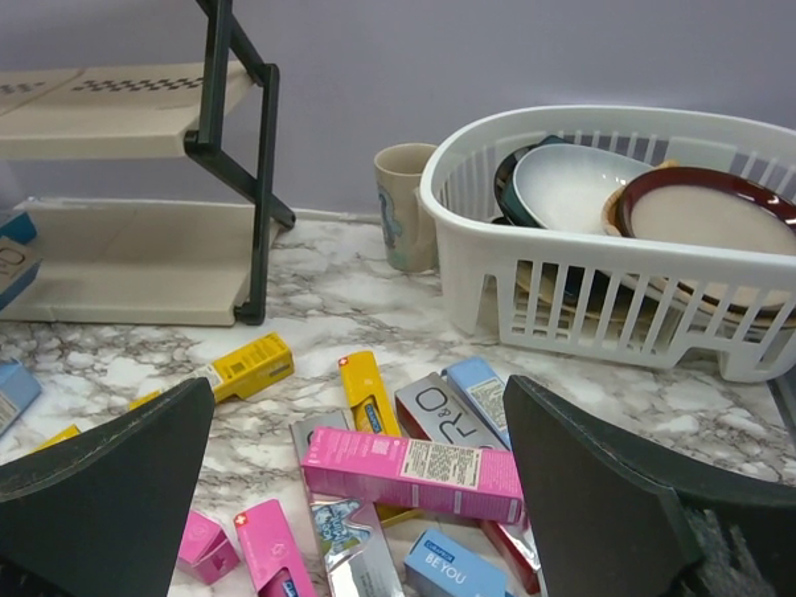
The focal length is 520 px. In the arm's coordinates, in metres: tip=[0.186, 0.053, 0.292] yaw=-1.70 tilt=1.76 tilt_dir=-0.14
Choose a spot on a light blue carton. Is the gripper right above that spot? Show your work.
Light blue carton: pixel (471, 377)
Going straight down, the gripper lands: below the picture
Offset right in the picture ≈ 0.080 m
Offset up in the picture ≈ 0.240 m
Picture right, in the arm's axes = (cos(yaw), sin(yaw)) = (cos(-1.70), sin(-1.70)) = (-0.129, -0.992)
Picture up, in the arm's axes = (-sin(yaw), cos(yaw)) = (0.992, -0.129)
Move = offset right × picture right + offset up × picture up = 0.080 × (-0.129, -0.992) + 0.240 × (0.992, -0.129) = (0.228, -0.110) m
New position = tip + move = (0.186, 0.053) + (0.228, -0.110) = (0.414, -0.057) m
Distance to move = √(0.228² + (-0.110)²) = 0.253 m
Lined up (within 0.02 m)? 0.253 ≥ 0.02, so no
